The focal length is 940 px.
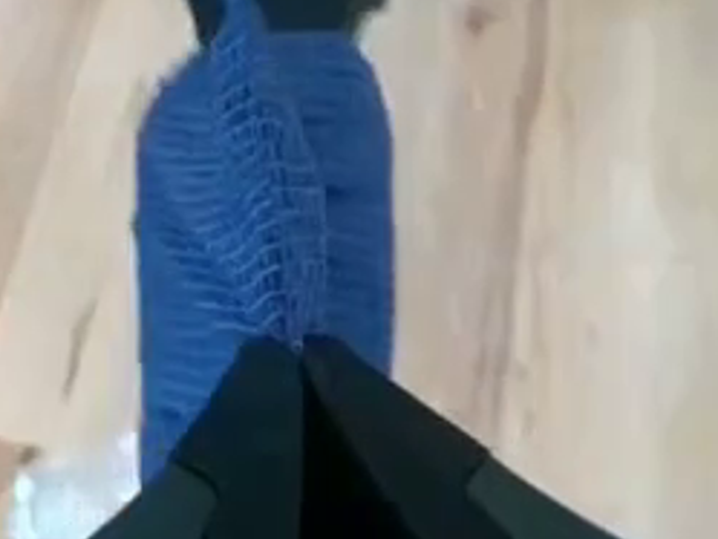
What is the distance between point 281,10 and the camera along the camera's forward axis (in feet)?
0.52

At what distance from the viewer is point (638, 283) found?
379 millimetres

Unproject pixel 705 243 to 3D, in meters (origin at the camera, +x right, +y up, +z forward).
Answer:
(0.131, 0.011, 0.386)

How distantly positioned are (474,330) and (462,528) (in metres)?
0.31

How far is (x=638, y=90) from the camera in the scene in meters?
0.42

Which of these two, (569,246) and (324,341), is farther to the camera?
(569,246)

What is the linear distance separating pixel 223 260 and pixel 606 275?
28.2cm

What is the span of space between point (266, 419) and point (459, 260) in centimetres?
31.0

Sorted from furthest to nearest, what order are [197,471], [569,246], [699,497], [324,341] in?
1. [569,246]
2. [699,497]
3. [324,341]
4. [197,471]

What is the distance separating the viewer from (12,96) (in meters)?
0.44

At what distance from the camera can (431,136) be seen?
1.368 ft

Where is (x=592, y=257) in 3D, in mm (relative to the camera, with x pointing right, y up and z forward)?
(89, 5, 386)

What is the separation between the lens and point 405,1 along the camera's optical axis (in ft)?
1.49

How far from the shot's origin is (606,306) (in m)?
0.38

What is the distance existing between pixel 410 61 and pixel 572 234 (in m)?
0.11

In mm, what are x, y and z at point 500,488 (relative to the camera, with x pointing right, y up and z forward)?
(10, -16, 73)

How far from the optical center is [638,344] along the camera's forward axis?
36.8 cm

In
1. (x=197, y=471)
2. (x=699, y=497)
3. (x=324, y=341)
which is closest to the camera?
(x=197, y=471)

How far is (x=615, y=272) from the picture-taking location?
0.38 metres

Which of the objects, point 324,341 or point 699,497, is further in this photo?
point 699,497

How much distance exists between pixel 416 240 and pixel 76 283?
0.14 m

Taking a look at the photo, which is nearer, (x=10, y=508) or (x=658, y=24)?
(x=10, y=508)

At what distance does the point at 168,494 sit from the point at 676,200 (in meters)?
0.36
